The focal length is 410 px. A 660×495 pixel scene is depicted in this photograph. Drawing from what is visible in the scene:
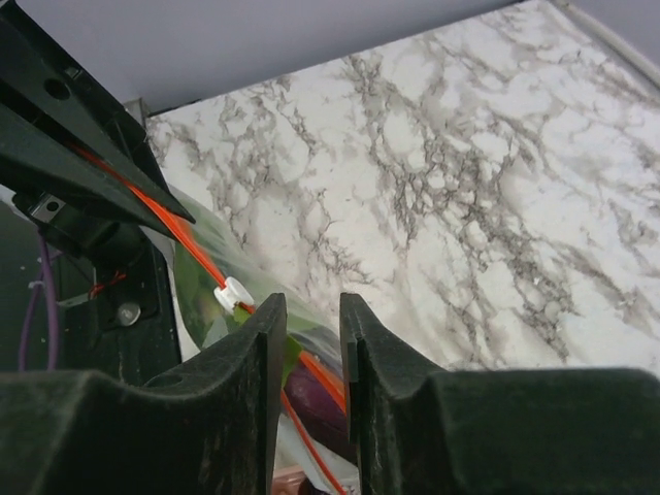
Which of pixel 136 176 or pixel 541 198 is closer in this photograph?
pixel 136 176

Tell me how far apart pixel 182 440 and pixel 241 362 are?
0.105ft

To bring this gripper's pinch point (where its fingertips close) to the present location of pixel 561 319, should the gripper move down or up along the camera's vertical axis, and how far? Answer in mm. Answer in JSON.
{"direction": "down", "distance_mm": 55}

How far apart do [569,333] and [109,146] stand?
43.9 centimetres

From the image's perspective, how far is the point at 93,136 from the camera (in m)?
0.182

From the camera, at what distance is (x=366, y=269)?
0.474 meters

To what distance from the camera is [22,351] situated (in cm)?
45.9

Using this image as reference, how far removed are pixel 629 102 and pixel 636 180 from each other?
141mm

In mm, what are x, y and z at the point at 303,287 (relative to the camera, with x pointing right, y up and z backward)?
(-33, -44, -471)

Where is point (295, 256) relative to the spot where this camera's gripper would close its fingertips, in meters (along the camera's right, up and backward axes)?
(-0.037, 0.010, -0.343)

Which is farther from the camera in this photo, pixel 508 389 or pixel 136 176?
pixel 136 176

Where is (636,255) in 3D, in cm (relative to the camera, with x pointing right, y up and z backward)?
(34.2, -0.6, -45.0)

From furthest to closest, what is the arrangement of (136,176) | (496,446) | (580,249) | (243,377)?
(580,249)
(136,176)
(243,377)
(496,446)

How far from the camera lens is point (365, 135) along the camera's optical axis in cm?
57.4

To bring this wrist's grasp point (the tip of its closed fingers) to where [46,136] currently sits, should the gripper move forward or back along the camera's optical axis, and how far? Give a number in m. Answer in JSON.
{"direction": "forward", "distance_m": 0.026}

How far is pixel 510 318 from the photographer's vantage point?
0.430m

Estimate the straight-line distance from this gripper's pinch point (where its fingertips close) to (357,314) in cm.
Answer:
3.6

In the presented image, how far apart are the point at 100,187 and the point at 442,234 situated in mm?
386

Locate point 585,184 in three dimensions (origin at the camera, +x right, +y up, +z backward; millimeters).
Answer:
(316, 82, -502)

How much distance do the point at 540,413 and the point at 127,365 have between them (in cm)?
49.1

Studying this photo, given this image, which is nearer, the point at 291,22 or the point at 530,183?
the point at 530,183

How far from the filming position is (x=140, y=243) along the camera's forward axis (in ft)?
1.632

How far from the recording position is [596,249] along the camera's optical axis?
0.458m

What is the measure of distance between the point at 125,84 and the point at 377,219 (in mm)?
458

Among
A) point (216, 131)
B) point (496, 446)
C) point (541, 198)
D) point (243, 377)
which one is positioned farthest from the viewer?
point (216, 131)

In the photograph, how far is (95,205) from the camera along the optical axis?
0.194 m

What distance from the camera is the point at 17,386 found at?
0.033 m
